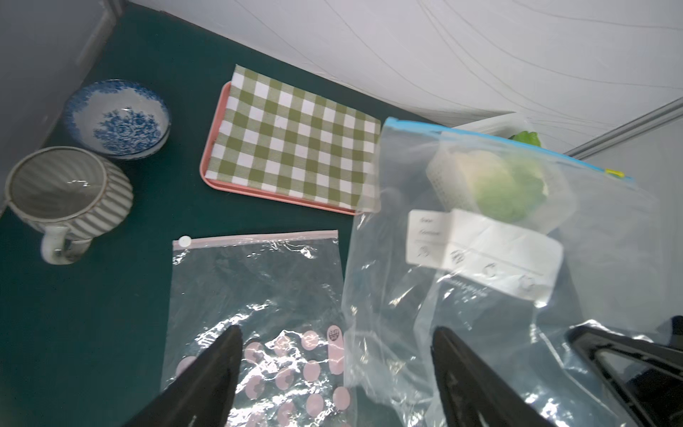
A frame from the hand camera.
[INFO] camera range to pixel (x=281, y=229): 41 centimeters
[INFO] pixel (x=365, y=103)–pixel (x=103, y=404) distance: 63 centimeters
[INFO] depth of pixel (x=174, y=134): 39 centimeters
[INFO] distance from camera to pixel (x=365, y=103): 57 centimeters
